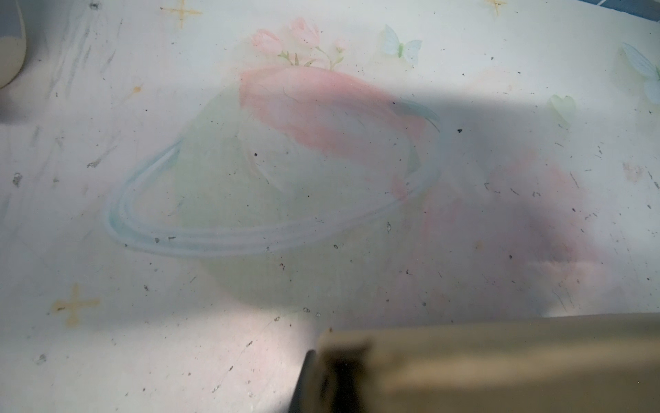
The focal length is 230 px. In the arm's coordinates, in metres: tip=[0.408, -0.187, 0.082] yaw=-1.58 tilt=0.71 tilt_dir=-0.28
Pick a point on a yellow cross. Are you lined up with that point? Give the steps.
Yellow cross: at (74, 304)
Going straight down, the gripper lands at: (295, 325)
Offset right in the image ≈ -0.138 m
Offset up in the image ≈ 0.017 m
Image right, in the arm's axes = (cos(yaw), sin(yaw)) = (cos(-1.58), sin(-1.58)) = (-0.009, -1.000)
Image up, in the arm's axes = (-sin(yaw), cos(yaw)) = (1.000, -0.009)
Move = offset right × image right + offset up × image up = -0.138 × (-0.009, -1.000) + 0.017 × (1.000, -0.009) = (0.018, 0.138) m
Target = tip + move = (0.408, -0.187) + (0.018, 0.138) = (0.426, -0.049) m
Distance to move = √(0.018² + 0.138²) = 0.139 m
Lined up (within 0.02 m)? 0.139 ≥ 0.02, so no
